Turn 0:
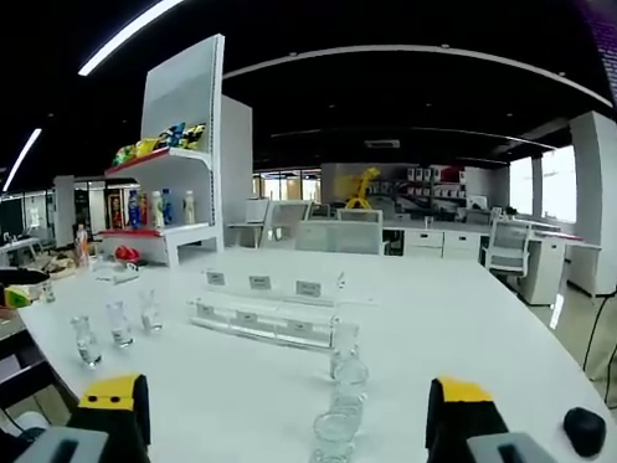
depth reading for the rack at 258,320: 0.49 metres.
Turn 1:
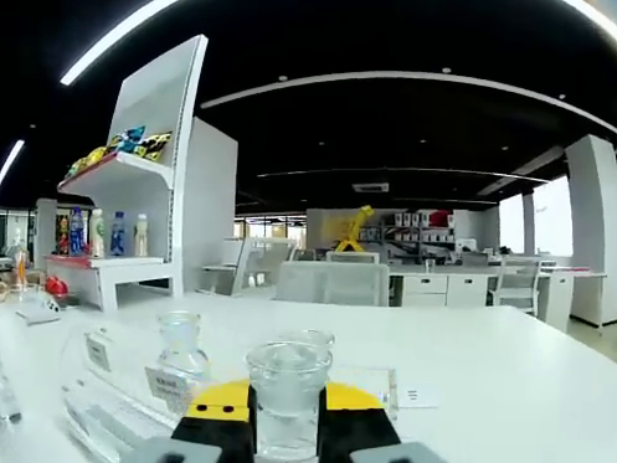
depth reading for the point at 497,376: 0.31 metres.
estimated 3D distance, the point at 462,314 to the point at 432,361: 0.42 metres.
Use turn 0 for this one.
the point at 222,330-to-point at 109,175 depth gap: 0.74 metres.
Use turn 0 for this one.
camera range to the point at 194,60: 1.27 metres.
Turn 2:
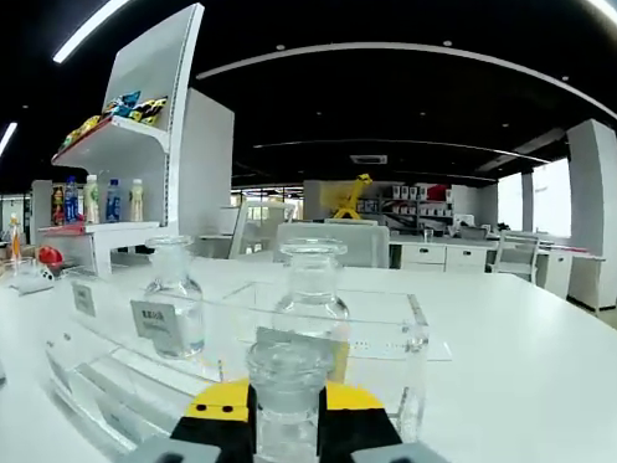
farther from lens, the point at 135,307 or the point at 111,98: The point at 111,98.
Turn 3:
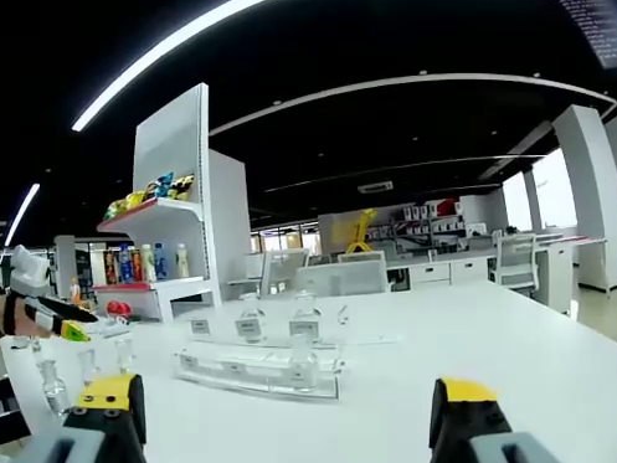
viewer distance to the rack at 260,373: 0.37 metres.
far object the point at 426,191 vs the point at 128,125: The point at 426,191.
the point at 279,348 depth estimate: 0.40 metres.
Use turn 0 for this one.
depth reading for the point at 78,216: 5.66 metres.
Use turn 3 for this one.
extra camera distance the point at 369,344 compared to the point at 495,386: 0.29 metres.
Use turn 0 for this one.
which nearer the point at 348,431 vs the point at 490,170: The point at 348,431.
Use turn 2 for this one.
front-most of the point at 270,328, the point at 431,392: The point at 270,328.
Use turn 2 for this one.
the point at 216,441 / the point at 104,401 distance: 0.13 metres.
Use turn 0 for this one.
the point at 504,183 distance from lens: 4.79 metres.
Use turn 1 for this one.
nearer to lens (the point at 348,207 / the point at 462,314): The point at 462,314.
